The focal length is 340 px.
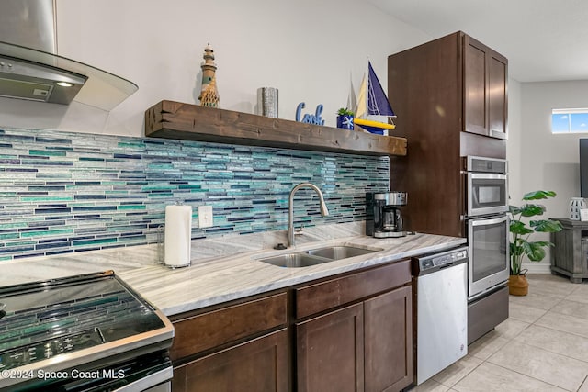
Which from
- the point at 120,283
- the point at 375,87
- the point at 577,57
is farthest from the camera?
the point at 577,57

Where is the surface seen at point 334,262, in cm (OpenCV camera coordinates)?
(21, 34, 171)

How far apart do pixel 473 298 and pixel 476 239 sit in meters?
0.43

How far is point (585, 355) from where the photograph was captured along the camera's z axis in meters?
2.48

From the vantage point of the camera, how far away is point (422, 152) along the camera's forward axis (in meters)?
2.62

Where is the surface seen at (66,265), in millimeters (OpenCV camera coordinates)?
(-951, 292, 1407)

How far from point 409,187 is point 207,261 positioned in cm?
174

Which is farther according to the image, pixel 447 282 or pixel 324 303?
pixel 447 282

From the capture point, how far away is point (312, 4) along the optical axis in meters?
2.35

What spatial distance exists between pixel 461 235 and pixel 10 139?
8.52ft

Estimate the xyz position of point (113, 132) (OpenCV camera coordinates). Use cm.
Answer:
(-82, -29, 153)

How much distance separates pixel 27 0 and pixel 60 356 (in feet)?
3.62

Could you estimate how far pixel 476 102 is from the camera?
251 centimetres

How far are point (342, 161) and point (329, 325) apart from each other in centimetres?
130

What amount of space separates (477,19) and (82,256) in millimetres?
3486

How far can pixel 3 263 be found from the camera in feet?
4.19

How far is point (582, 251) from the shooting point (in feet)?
14.1

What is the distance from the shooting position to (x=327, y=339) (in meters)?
1.53

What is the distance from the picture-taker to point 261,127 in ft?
5.75

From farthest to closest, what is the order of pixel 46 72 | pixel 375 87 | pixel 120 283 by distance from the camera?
pixel 375 87 → pixel 120 283 → pixel 46 72

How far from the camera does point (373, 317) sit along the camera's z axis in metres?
1.74

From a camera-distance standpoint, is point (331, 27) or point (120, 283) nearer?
point (120, 283)

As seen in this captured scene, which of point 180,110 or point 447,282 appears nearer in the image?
point 180,110
